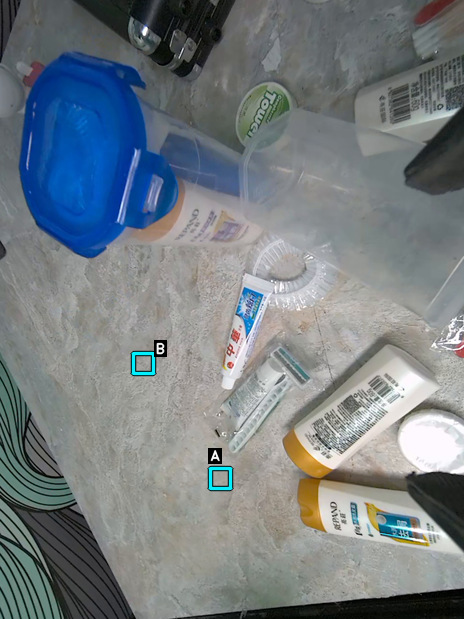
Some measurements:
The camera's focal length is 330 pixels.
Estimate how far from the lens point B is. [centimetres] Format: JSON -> {"estimate_cm": 37.8}
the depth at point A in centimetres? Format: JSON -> {"estimate_cm": 33.4}
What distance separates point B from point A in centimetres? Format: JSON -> {"estimate_cm": 15.0}
